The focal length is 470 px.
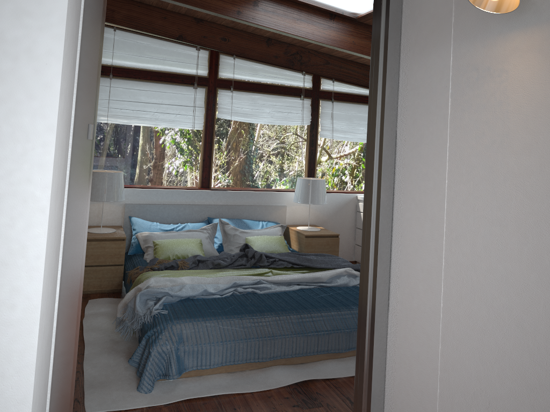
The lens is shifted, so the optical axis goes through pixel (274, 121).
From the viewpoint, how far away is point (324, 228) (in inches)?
218

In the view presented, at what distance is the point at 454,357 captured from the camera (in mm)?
1198

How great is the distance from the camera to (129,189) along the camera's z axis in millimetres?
5024

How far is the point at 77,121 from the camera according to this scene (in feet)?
3.74

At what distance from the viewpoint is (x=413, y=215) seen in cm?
138

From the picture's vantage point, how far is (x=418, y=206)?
1370 mm

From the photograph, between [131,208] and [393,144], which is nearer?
[393,144]

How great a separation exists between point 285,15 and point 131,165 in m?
2.37

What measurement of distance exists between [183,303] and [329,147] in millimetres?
3260

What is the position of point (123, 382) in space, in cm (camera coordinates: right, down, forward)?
(-88, 151, 271)

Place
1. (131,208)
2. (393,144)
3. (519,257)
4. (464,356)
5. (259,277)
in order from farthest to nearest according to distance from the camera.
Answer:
(131,208) → (259,277) → (393,144) → (464,356) → (519,257)

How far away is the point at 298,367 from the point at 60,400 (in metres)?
2.27

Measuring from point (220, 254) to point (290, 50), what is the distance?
2.84m

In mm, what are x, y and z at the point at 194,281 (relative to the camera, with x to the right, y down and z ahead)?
(-618, 1235, 3608)

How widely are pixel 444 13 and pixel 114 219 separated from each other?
4.44m

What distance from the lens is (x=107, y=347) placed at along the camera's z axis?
3134 mm

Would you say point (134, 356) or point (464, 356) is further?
point (134, 356)

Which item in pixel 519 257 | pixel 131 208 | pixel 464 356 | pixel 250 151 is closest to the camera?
pixel 519 257

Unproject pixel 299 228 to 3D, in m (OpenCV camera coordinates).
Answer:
(0.28, 1.24, 5.39)

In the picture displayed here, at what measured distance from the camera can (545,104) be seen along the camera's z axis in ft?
3.32

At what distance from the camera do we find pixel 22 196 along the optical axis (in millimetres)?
569

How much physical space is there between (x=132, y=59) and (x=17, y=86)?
190 inches

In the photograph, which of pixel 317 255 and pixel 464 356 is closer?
pixel 464 356
